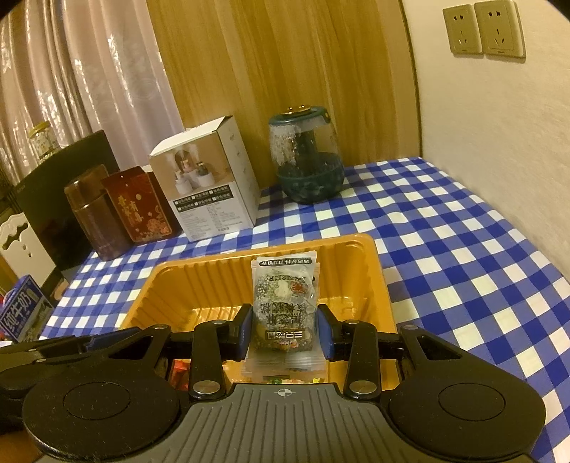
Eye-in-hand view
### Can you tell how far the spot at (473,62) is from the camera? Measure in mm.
261 millimetres

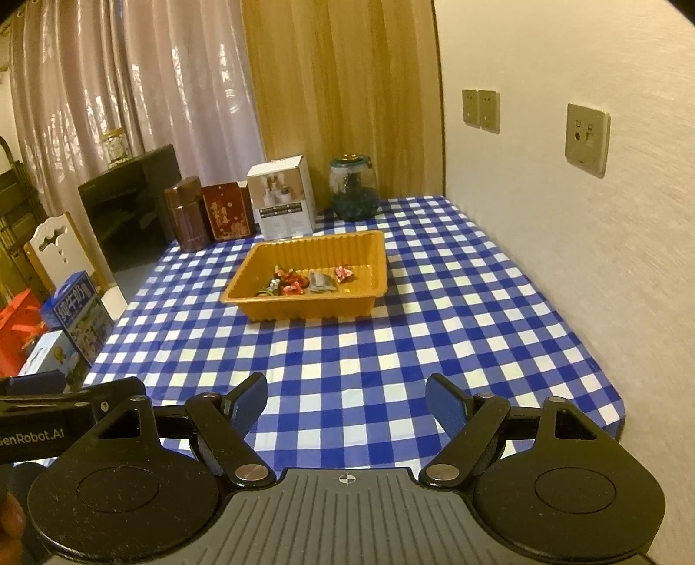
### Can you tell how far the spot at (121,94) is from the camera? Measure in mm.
1168 millimetres

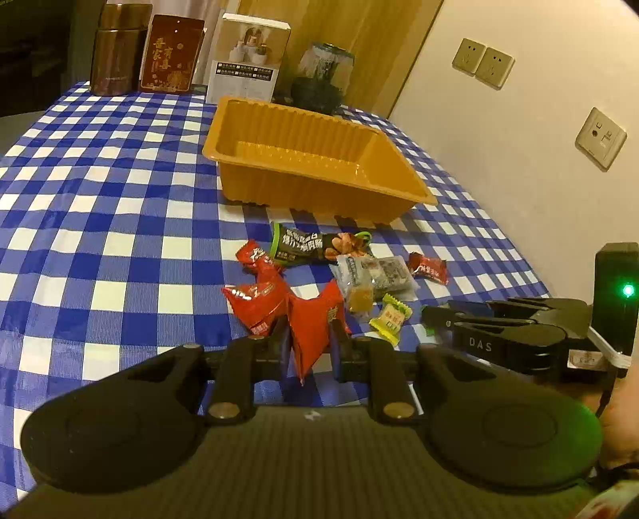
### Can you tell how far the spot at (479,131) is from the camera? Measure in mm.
556 millimetres

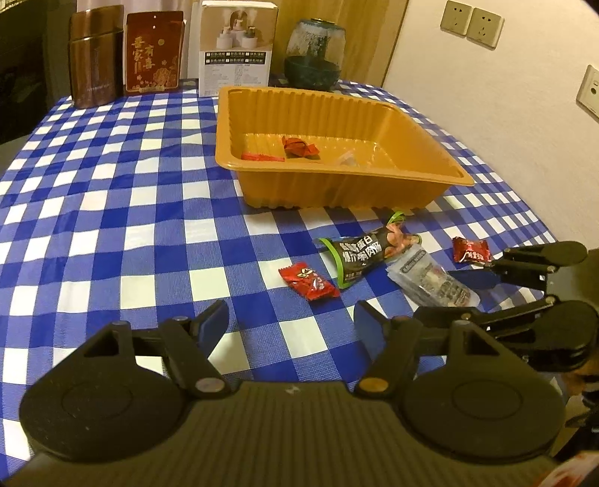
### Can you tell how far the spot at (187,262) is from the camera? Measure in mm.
208 millimetres

